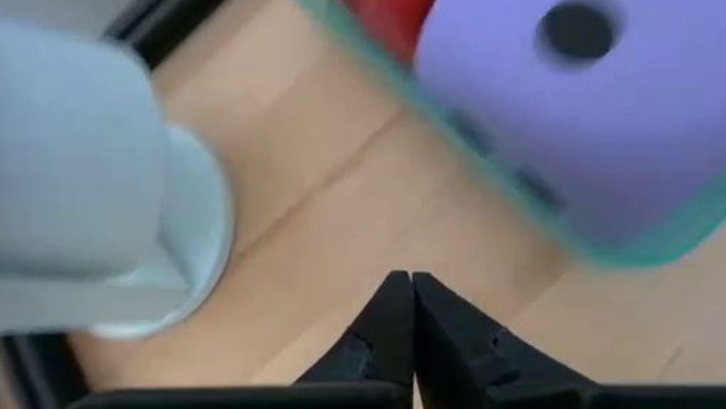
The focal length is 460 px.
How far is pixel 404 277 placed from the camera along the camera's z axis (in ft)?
0.34

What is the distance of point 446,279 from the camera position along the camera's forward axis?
7.21 inches

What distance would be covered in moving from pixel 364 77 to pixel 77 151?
4.70 inches

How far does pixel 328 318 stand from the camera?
194 millimetres

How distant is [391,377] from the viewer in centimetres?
6.0

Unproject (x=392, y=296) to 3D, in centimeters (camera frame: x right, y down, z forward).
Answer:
(0.6, 1.8, 9.1)

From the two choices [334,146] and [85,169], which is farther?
[334,146]

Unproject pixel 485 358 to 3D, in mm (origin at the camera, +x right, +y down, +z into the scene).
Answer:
(17, 22, 65)

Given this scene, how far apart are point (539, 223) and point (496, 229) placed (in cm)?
1.6

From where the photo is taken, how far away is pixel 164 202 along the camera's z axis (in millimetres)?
217

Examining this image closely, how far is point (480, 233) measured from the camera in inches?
7.19

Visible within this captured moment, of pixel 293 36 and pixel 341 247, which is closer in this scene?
pixel 341 247

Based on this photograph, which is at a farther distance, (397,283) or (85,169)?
(85,169)

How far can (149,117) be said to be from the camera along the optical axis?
0.550 ft

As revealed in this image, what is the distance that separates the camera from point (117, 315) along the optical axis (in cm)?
18.6

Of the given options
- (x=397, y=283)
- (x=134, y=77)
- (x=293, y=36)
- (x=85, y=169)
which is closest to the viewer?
(x=397, y=283)

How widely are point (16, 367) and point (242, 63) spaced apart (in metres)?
0.18

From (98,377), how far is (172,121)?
131 millimetres

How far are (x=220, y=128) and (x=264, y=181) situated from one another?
0.04m

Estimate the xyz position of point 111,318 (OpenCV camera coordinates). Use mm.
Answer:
(-101, 46, 185)

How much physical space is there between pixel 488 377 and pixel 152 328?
197 mm

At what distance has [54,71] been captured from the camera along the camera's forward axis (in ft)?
0.47

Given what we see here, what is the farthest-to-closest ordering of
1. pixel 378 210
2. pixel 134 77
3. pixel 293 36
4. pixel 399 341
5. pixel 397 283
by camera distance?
pixel 293 36
pixel 378 210
pixel 134 77
pixel 397 283
pixel 399 341
